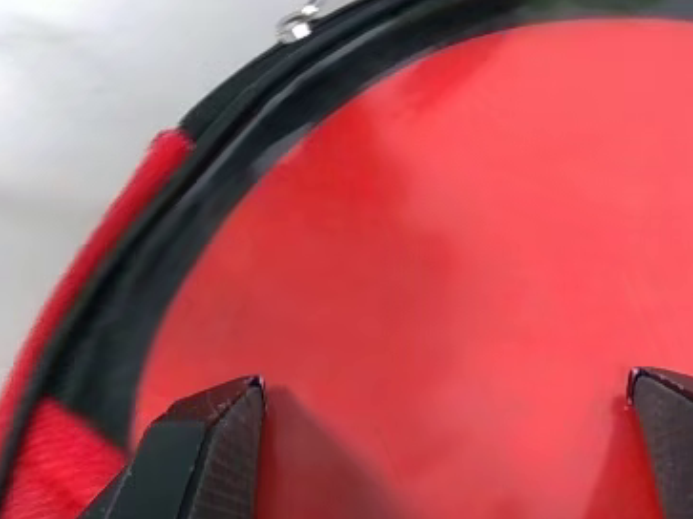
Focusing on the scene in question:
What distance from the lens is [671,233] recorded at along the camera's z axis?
12.4 centimetres

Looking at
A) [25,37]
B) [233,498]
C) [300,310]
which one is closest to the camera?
[233,498]

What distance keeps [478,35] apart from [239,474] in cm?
10.4

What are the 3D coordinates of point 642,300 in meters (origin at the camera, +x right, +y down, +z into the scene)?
(0.046, 0.006, 0.115)

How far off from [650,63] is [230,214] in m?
0.088

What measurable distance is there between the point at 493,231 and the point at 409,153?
2.1cm

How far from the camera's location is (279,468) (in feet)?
0.327

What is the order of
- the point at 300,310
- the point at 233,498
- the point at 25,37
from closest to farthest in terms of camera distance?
the point at 233,498, the point at 300,310, the point at 25,37

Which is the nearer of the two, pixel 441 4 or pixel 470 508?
pixel 470 508

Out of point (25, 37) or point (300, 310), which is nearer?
point (300, 310)

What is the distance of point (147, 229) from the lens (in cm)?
11.6

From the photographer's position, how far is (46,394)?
0.332 ft

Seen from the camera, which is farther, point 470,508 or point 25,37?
point 25,37

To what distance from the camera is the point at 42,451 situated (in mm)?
96

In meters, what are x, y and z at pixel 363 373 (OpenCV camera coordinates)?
(0.003, 0.017, 0.109)

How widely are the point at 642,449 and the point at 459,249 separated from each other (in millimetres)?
42

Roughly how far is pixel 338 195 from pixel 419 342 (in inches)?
1.20

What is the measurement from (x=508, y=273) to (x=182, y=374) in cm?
5.2

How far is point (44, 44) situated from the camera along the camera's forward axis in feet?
0.612

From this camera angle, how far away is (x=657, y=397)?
0.295 ft

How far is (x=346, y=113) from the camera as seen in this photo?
0.138 metres

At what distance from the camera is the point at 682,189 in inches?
5.12

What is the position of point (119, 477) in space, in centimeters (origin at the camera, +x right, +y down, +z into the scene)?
(-2.1, 2.1, 7.0)
